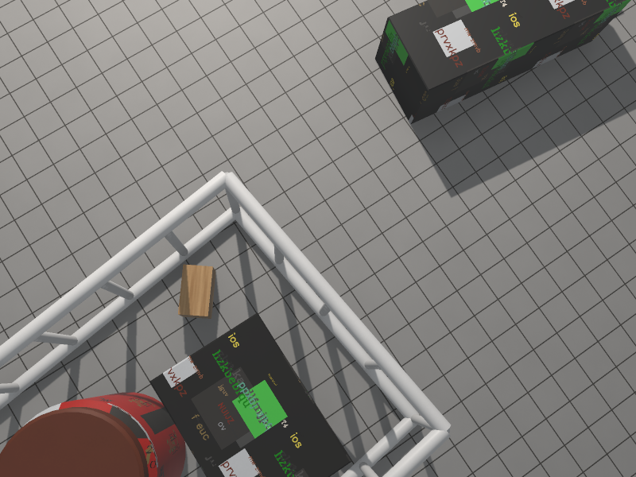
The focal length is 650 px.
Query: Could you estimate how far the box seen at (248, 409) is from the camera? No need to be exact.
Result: Roughly 34 centimetres from the viewpoint.
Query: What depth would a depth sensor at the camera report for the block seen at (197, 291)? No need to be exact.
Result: About 49 centimetres from the camera.
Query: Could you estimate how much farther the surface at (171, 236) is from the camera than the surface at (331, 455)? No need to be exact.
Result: The surface at (171, 236) is farther by 10 centimetres.
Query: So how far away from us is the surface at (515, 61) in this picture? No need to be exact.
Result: About 52 centimetres.
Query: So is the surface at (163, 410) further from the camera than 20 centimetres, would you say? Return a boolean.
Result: true
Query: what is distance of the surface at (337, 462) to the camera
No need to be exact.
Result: I'd estimate 34 centimetres.
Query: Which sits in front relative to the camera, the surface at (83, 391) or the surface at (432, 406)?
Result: Pretty sure it's the surface at (432, 406).
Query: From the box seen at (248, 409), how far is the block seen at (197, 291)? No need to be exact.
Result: Somewhere around 16 centimetres.
